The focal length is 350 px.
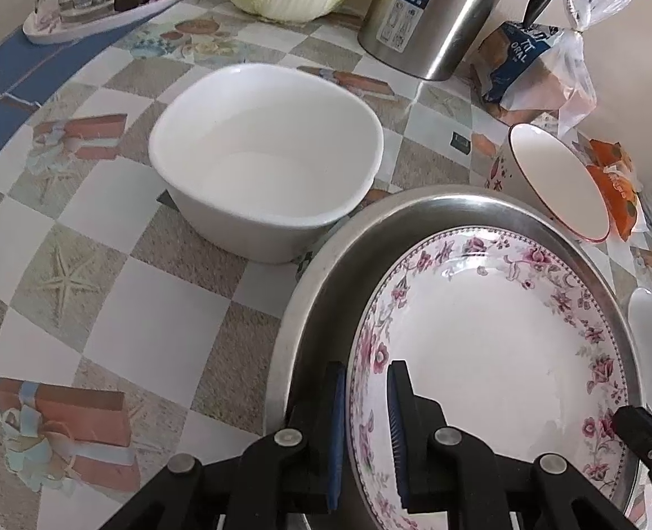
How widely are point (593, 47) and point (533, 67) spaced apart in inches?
8.18

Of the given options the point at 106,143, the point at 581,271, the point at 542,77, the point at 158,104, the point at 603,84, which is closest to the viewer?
the point at 581,271

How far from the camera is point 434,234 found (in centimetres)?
15.1

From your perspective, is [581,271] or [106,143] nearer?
[581,271]

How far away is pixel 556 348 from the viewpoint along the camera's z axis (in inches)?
6.63

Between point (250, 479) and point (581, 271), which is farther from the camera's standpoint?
point (581, 271)

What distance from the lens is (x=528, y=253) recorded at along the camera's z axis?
0.17 meters

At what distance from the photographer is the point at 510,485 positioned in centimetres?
5.8

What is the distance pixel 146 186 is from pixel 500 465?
22.7 cm

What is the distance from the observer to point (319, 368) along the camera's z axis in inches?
4.63

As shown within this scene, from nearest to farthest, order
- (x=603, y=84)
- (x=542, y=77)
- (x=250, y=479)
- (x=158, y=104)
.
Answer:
(x=250, y=479) < (x=158, y=104) < (x=542, y=77) < (x=603, y=84)

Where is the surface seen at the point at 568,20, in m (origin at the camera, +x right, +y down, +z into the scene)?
(0.244, -0.267, 0.227)

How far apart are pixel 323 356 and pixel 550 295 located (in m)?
0.15

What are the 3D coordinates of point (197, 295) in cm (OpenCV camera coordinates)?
(-6.9, 1.6, 17.5)

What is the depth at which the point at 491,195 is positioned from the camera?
171 millimetres

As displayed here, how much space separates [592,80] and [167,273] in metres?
0.59

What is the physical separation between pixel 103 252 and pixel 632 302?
1.253 ft

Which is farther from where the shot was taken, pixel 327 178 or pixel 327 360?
pixel 327 178

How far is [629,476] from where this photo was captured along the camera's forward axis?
0.11 meters

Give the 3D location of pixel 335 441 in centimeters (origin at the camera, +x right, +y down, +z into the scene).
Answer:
(0.2, 4.3, 7.7)

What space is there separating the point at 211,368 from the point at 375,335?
0.08 meters

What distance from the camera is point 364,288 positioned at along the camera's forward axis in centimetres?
13.6

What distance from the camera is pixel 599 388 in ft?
0.50
